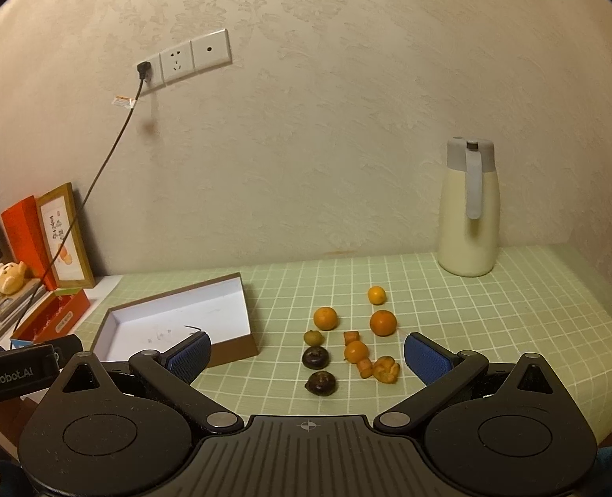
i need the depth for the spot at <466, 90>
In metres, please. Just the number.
0.496
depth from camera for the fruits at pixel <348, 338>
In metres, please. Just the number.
0.425
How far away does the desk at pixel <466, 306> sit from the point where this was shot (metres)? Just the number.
0.460
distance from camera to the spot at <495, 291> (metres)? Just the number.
0.478
